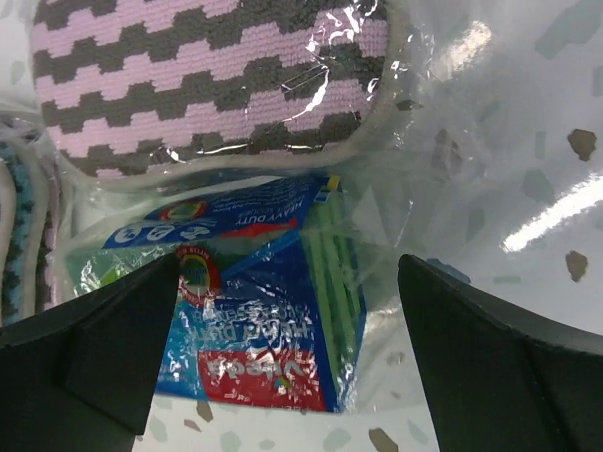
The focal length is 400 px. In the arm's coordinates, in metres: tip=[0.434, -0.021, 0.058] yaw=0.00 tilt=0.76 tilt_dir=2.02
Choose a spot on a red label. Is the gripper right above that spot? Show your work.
Red label: at (268, 379)
Spot straight below the gripper: (287, 265)
Error right in the picture: about -0.002 m
Error up in the picture: about -0.040 m
Picture right, in the arm's axes = (cos(yaw), sin(yaw)) = (cos(0.00), sin(0.00)) = (1.000, 0.000)
Picture up, in the arm's axes = (-sin(yaw), cos(yaw)) = (0.000, 1.000)
Move = error right * picture right + error up * picture up = -0.002 * (1.000, 0.000) + (-0.040) * (0.000, 1.000) = (-0.002, -0.040) m
Target = tip + move = (0.434, -0.021) + (-0.002, -0.040) = (0.432, -0.061) m
Length of the move = sqrt((-0.002)^2 + (-0.040)^2) = 0.040 m
Lined up (within 0.02 m)? 0.040 >= 0.02, so no
